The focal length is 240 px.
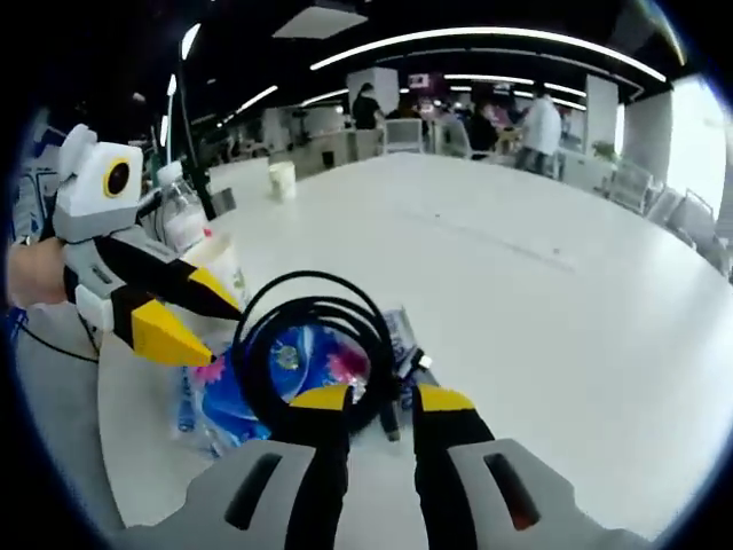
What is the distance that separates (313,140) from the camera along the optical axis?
412.4cm

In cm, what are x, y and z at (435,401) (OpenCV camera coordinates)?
(2.5, 5.3, 9.4)

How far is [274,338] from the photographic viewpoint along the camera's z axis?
0.515 ft

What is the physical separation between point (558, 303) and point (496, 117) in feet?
10.16

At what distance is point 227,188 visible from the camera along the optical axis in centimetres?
153.9

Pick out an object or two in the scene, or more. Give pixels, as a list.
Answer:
- cable coil (309, 338)

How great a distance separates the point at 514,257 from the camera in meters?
0.28

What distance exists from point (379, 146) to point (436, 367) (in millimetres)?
2962

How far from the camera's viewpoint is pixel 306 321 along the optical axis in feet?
0.54

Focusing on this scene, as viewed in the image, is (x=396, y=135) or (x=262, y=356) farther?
(x=396, y=135)

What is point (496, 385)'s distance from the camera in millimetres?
154

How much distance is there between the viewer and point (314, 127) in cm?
411.6

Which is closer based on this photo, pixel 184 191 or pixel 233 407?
pixel 233 407

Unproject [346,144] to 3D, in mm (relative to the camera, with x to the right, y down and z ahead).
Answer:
(-524, -2259, 3606)

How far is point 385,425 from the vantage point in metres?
0.12

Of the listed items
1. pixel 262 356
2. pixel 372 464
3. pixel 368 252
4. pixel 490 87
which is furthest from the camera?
pixel 490 87

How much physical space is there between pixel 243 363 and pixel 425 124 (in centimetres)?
332.6

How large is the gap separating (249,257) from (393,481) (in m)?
0.35
